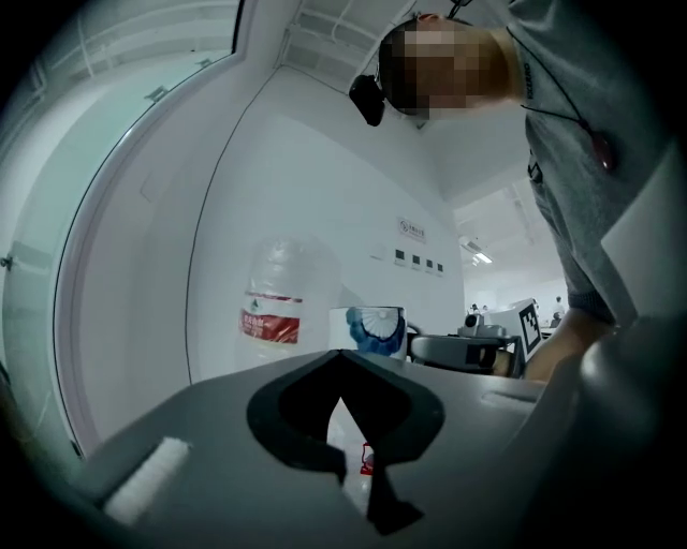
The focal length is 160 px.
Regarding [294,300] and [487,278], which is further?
[487,278]

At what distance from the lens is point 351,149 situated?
837 millimetres

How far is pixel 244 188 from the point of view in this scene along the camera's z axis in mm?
548

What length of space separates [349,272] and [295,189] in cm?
44.1

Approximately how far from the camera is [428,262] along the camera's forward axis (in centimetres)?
100.3

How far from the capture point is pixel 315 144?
2.375ft

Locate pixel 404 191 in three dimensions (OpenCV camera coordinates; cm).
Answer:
(42.0, -56.8, 99.7)

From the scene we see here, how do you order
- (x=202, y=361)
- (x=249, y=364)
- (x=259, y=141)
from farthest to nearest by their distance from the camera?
(x=259, y=141) > (x=202, y=361) > (x=249, y=364)

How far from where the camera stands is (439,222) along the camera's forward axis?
116.3cm

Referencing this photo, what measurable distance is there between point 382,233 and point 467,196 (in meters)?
1.147

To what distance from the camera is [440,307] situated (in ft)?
3.316

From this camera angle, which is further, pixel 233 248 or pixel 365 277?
pixel 365 277

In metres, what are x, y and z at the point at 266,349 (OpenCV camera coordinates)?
(-0.167, 0.166, 0.320)

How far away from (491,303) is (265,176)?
7.097 meters

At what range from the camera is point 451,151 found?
1282 mm

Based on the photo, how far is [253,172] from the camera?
0.570 metres

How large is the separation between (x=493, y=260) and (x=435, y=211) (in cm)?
558.1
